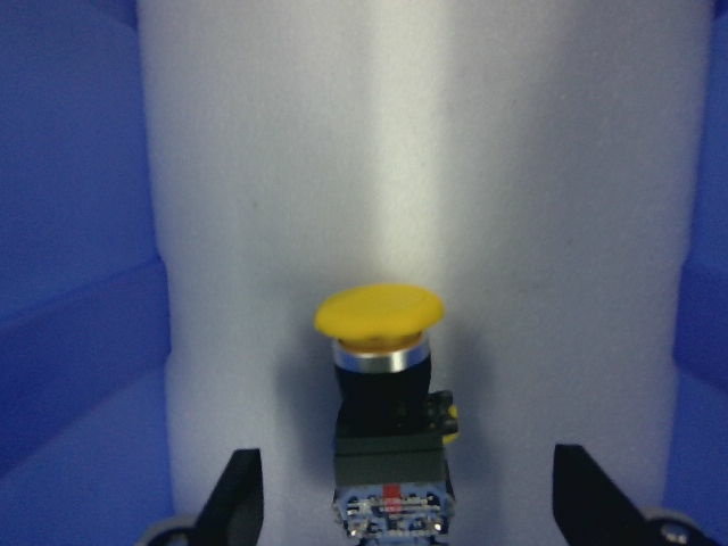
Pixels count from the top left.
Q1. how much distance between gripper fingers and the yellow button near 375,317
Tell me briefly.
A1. It measures 4.7 centimeters.

